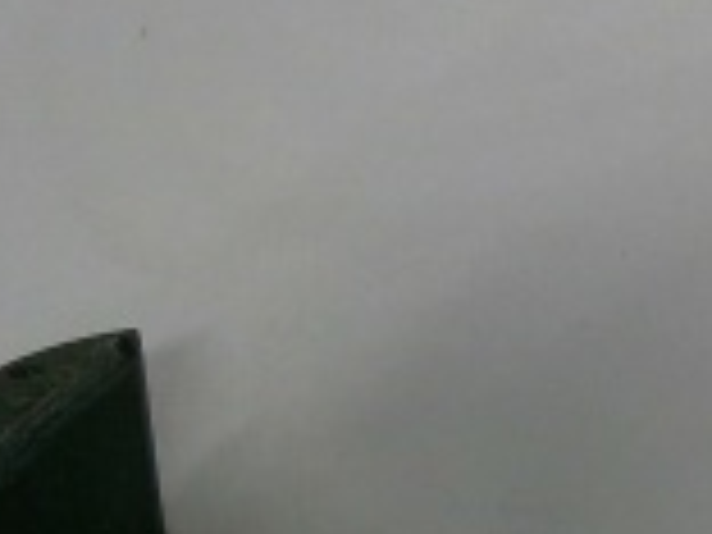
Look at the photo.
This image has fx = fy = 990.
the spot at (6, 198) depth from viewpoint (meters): 0.13
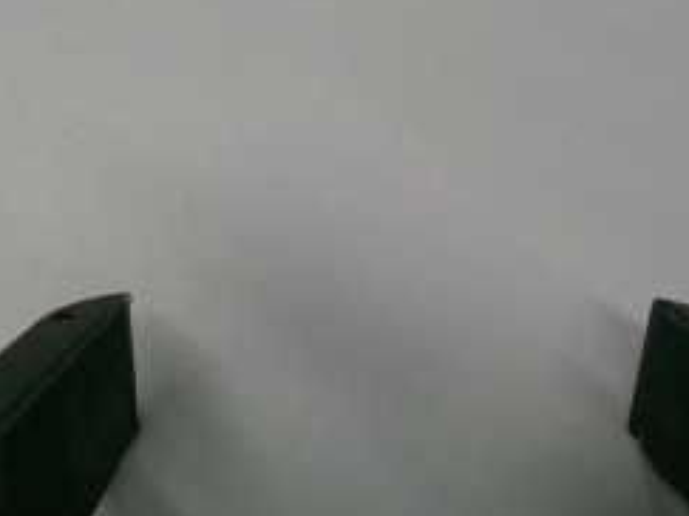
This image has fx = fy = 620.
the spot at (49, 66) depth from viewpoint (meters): 0.14
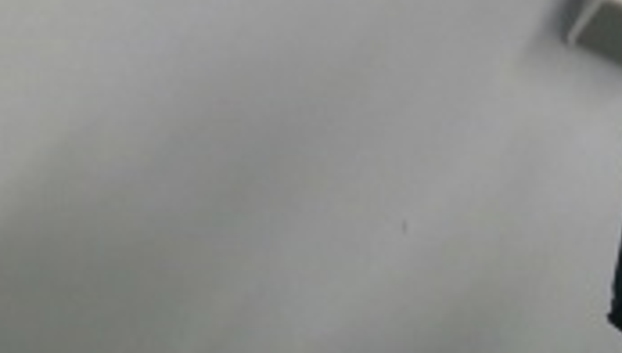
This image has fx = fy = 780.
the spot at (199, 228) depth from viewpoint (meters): 0.15
